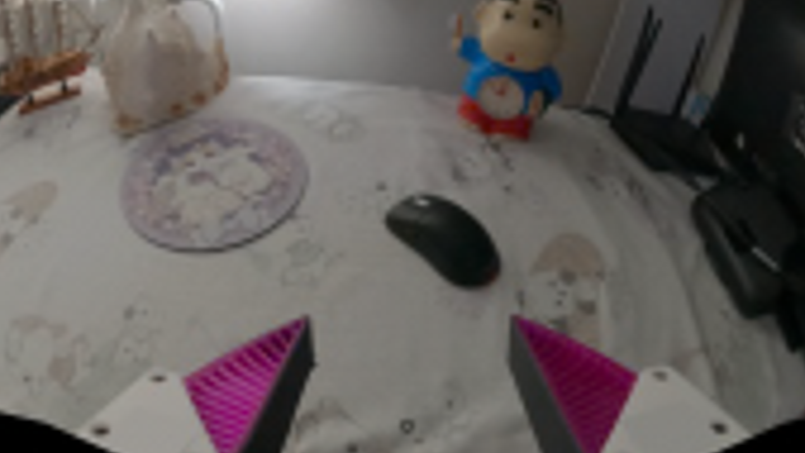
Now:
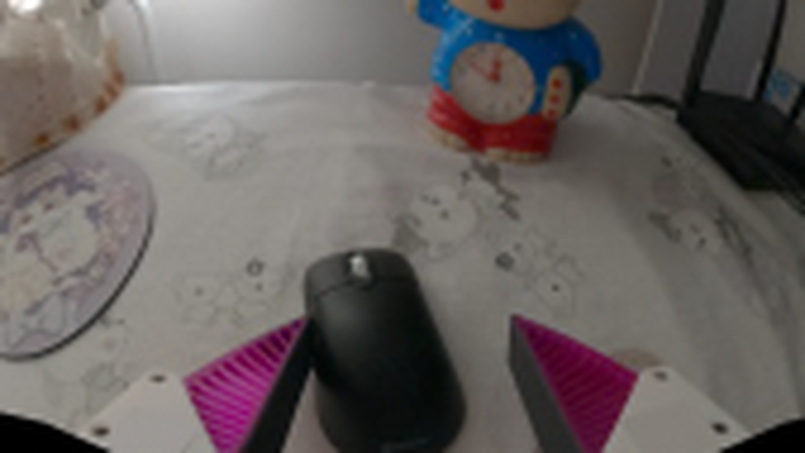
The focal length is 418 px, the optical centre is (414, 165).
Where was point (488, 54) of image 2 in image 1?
[500, 81]
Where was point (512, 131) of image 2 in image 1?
[507, 123]
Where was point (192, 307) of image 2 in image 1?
[352, 205]
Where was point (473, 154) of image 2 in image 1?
[486, 136]
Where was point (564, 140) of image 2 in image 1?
[537, 131]
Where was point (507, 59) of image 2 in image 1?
[510, 85]
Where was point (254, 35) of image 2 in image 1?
[306, 42]
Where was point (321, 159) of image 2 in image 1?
[401, 134]
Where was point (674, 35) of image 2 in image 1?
[618, 65]
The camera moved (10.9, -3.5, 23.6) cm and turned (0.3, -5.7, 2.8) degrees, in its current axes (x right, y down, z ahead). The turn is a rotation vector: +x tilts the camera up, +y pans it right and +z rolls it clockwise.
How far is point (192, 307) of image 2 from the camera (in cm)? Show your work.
Match in image 1: (352, 205)
Lens distortion: too large to triangulate
Depth ≈ 20.7 cm
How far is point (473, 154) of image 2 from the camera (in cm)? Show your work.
Match in image 1: (486, 136)
Lens distortion: small
Without the rotation = (486, 136) rotated by (-0.3, 5.7, -2.8) degrees = (528, 133)
Parallax in x = 528 − 473 = 55 px
Pixels from centre = 528 − 414 = 114 px
Depth = (focal length × move right − pixels from centre × move ahead) / parallax = (418 × 10.9 − 114 × 23.6) / 55 = (4556.2 − 2690.4) / 55 = 1865.8 / 55 = 33.9 cm
